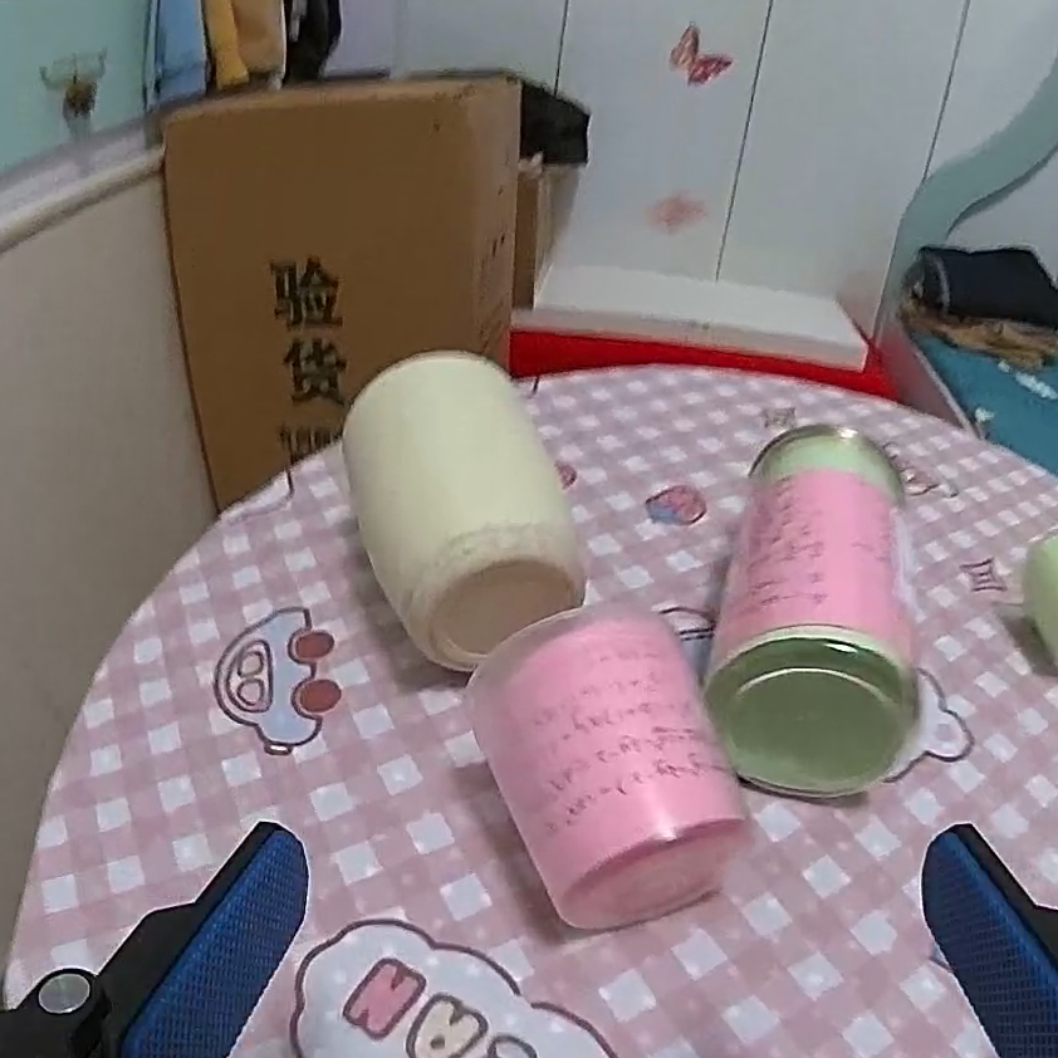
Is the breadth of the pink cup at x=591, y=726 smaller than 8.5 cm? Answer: yes
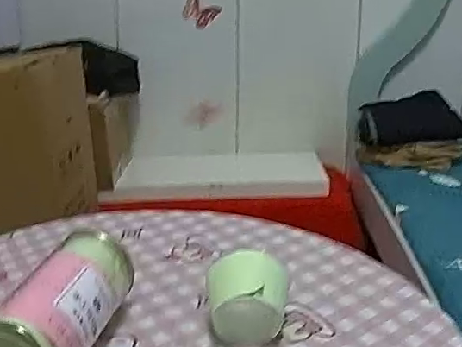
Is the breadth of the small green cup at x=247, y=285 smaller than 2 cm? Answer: no
